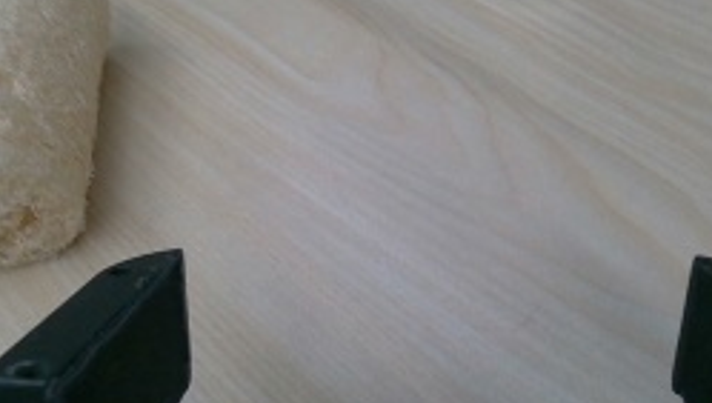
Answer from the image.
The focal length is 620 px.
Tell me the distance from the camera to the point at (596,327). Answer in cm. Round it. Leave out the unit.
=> 14
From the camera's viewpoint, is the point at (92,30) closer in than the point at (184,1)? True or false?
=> true
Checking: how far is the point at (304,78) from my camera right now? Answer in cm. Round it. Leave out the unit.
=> 19
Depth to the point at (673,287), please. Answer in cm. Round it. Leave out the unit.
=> 15
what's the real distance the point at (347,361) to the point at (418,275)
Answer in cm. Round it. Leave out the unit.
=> 3
